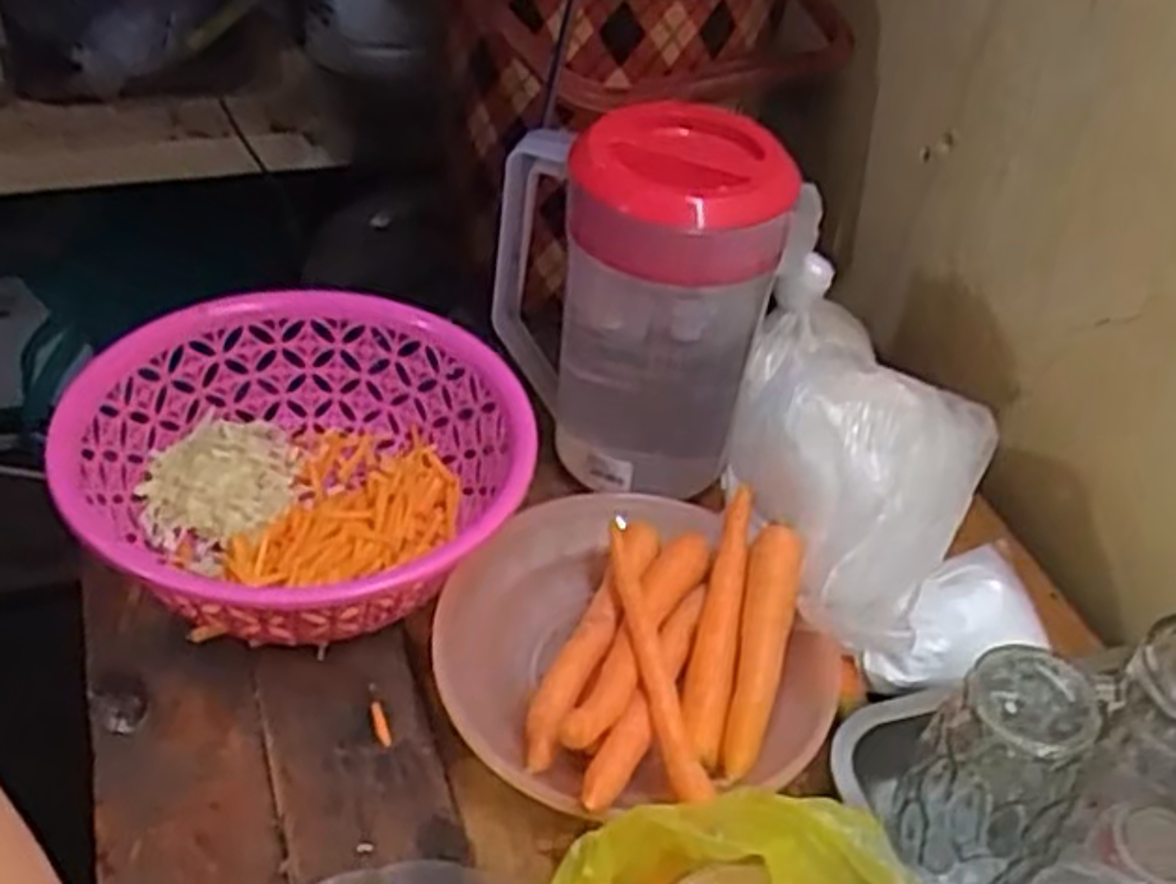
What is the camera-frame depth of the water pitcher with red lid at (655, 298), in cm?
72.5
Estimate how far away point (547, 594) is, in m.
0.610
